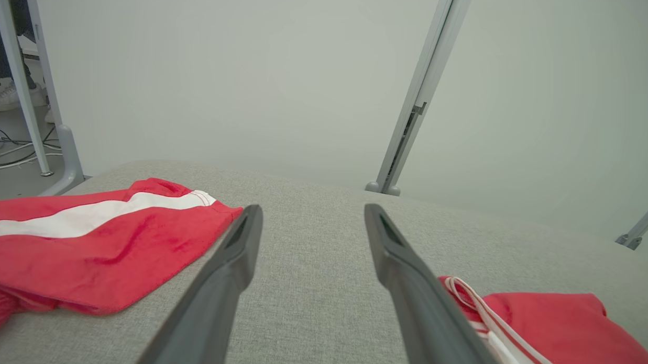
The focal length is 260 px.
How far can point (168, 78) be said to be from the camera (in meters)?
0.644

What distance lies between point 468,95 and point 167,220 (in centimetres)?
74.8

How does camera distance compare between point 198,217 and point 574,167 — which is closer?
point 198,217

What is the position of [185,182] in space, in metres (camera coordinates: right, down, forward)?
(-0.200, 0.001, 0.361)

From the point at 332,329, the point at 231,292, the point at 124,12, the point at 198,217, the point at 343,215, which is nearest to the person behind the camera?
the point at 231,292

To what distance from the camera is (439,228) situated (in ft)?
1.247

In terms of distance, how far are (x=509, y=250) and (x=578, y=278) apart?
0.306 feet

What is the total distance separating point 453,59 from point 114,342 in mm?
802

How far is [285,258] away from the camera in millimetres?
261

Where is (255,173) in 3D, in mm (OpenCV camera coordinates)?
(-118, -14, 438)

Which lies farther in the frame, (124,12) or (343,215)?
(124,12)

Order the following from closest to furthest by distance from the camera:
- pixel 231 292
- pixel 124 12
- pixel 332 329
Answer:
pixel 231 292 < pixel 332 329 < pixel 124 12

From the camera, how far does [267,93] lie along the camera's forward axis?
67.1 cm

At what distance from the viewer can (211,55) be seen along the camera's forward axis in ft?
2.058

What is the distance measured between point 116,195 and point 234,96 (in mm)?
462

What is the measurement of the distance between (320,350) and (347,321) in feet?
0.114

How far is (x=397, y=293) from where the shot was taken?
0.073m

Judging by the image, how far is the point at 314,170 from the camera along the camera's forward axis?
768mm

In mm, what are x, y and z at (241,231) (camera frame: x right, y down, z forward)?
(-29, 17, 87)

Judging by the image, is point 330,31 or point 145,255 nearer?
point 145,255

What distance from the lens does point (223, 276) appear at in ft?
0.228

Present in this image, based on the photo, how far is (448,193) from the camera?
813mm

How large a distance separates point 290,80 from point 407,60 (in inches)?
11.77
